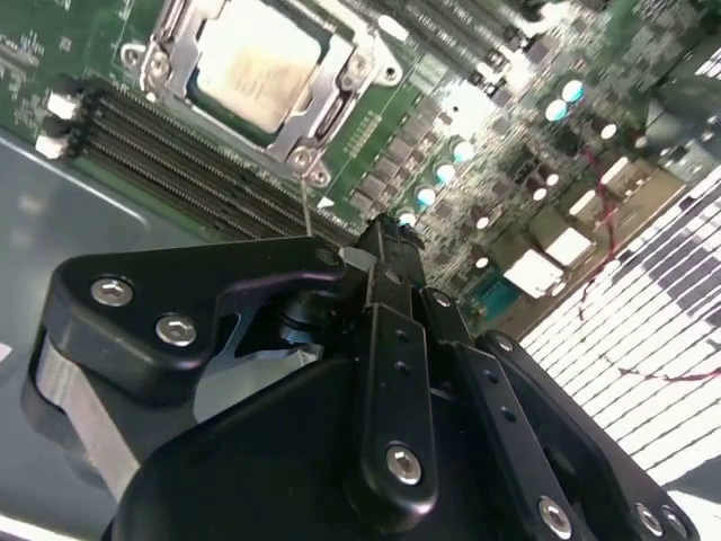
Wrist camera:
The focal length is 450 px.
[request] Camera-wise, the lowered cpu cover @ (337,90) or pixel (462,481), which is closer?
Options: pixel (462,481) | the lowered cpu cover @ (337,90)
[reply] pixel (462,481)
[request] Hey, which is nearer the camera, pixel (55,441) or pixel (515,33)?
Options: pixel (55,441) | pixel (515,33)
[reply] pixel (55,441)
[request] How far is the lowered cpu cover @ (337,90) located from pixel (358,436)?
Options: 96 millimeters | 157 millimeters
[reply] 157 millimeters
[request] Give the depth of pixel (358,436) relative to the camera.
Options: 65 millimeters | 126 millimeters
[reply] 65 millimeters
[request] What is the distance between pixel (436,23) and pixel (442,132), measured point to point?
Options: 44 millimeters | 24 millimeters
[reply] 44 millimeters
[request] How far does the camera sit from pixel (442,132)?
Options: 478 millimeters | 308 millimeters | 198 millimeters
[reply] 198 millimeters
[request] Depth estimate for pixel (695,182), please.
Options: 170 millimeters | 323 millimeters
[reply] 170 millimeters
